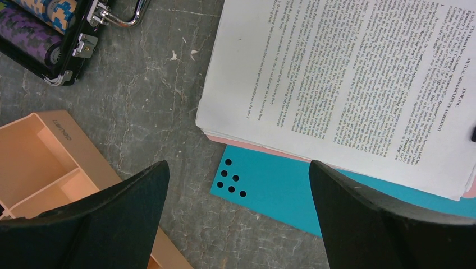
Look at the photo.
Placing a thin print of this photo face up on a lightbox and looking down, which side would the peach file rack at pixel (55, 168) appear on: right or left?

left

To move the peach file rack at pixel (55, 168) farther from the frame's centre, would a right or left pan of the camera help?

right

